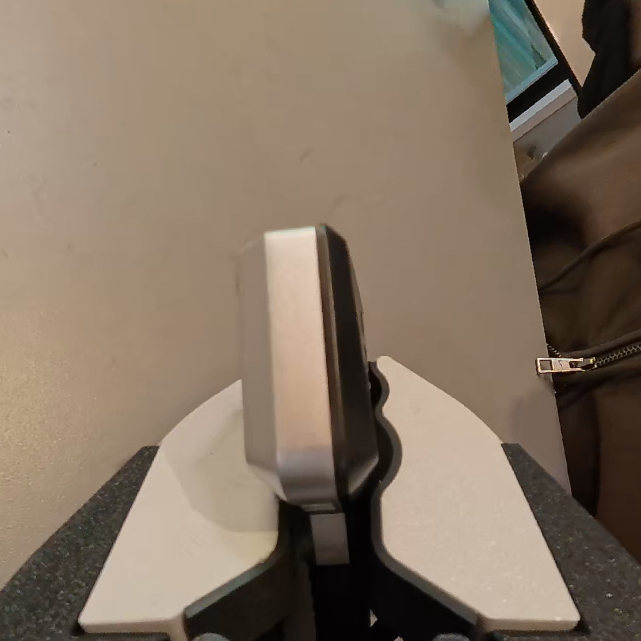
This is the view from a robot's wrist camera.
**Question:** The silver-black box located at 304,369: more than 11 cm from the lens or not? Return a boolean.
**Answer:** False

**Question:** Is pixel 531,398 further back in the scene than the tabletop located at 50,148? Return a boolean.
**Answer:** True

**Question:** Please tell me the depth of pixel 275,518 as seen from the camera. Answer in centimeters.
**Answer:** About 7.3 cm.

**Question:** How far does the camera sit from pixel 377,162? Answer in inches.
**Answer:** That's 10.1 in.

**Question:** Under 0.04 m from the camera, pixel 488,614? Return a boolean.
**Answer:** False

